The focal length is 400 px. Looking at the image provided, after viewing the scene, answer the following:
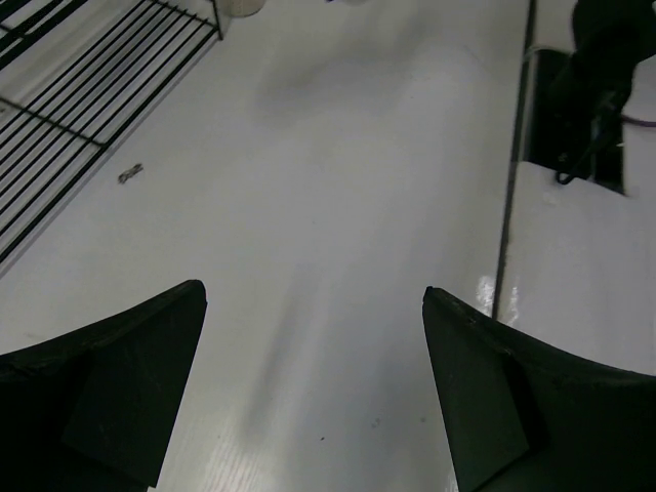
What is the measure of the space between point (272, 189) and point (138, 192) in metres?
0.13

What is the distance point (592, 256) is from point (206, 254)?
0.39 m

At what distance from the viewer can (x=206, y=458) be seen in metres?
0.31

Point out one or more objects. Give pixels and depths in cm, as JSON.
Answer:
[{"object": "small dark scrap", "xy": [130, 174], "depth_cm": 40.9}]

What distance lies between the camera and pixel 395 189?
0.43 meters

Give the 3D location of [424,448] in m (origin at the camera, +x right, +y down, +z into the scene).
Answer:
(0.078, 0.160, 0.323)

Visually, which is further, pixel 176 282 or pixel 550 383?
pixel 176 282

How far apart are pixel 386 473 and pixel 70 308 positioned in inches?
11.79

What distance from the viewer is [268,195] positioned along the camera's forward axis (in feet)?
1.35

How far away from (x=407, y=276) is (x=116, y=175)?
12.16 inches

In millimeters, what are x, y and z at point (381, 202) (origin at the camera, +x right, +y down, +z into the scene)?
(56, -49, 420)

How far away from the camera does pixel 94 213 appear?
38.7 cm

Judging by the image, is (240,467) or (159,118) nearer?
(240,467)

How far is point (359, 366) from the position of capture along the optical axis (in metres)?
0.35

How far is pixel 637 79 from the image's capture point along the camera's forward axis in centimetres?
52.9

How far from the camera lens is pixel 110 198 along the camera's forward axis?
395 mm

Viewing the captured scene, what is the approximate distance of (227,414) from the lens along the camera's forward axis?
0.32m

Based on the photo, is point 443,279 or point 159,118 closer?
point 443,279
